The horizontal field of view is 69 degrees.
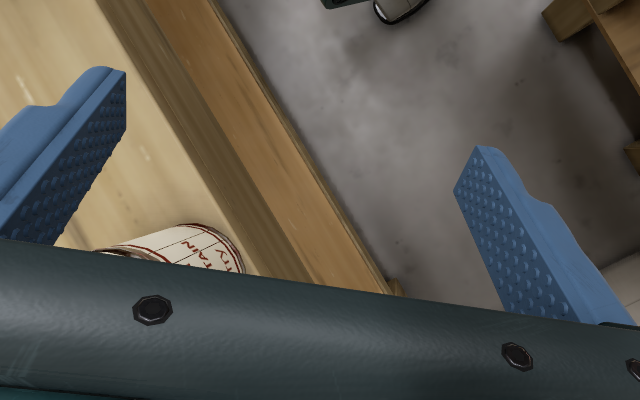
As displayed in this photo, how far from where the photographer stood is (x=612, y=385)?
0.067 meters

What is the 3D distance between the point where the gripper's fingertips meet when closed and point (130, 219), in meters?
0.269

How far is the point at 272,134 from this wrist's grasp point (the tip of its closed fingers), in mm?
844

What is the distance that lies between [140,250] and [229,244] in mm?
94

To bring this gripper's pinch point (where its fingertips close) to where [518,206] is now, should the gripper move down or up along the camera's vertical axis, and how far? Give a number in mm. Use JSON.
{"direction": "down", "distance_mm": 22}

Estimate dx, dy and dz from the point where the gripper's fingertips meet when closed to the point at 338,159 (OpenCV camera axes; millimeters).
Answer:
(53, -85, 1064)

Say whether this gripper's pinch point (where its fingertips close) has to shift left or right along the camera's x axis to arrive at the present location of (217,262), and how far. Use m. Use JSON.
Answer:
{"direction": "left", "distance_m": 0.066}

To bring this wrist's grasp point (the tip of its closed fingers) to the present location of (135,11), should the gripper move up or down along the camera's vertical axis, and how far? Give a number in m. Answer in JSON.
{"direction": "up", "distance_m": 0.156}

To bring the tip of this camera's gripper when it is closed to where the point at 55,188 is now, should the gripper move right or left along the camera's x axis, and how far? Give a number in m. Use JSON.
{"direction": "left", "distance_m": 0.051}

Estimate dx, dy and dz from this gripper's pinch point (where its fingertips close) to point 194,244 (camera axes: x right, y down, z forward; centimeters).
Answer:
(-8.0, 5.1, 16.3)

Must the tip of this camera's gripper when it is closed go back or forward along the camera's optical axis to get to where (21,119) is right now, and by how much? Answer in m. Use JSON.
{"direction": "back", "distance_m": 0.047}

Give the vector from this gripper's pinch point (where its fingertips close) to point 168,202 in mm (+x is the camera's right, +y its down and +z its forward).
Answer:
(-115, 23, 216)

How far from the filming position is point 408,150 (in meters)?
1.185

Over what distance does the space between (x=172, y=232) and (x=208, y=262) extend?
0.037 meters

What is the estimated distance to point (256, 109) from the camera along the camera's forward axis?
0.983 metres

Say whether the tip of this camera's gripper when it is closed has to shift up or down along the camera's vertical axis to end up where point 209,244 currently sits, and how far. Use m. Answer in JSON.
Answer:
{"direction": "down", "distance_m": 0.052}

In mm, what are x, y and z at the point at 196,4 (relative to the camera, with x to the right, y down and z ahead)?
(-260, -412, 983)

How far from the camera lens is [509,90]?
113.4cm

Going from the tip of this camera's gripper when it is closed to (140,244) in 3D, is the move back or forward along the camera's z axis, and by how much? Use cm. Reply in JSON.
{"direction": "forward", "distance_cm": 12.9}
